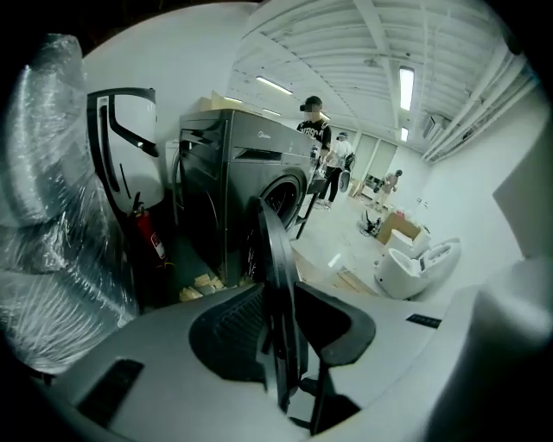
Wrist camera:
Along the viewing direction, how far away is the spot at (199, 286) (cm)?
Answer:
63.5cm
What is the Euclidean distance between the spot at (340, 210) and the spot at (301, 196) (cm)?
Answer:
262.9cm
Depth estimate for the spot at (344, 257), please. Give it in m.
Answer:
1.594m
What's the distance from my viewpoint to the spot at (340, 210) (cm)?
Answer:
300.9cm
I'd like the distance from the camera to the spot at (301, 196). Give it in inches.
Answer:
30.4in
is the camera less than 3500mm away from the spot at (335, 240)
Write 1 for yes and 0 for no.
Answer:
1
